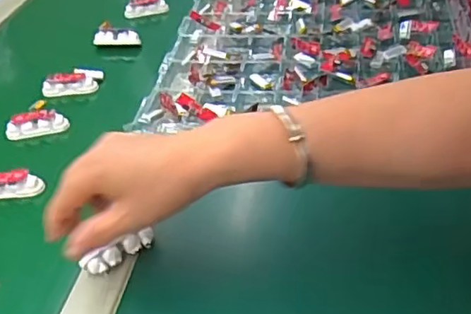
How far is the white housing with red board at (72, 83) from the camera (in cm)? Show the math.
Endpoints: (41, 85), (103, 79)
True size ≈ 7.3 cm
Size in the image = √((103 − 41)² + (85 − 79)²) = 62 px
Focal length ≈ 560 px
Depth = focal length × true size ÷ size in the image = 560 × 7.3 ÷ 62 = 65.9 cm
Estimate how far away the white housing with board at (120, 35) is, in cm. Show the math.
Endpoints: (92, 39), (141, 41)
True size ≈ 6.3 cm
Size in the image = √((141 − 92)² + (41 − 39)²) = 49 px
Depth = focal length × true size ÷ size in the image = 560 × 6.3 ÷ 49 = 72.0 cm
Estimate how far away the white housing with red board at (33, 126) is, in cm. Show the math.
Endpoints: (5, 130), (68, 119)
True size ≈ 6.8 cm
Size in the image = √((68 − 5)² + (130 − 119)²) = 64 px
Depth = focal length × true size ÷ size in the image = 560 × 6.8 ÷ 64 = 59.5 cm
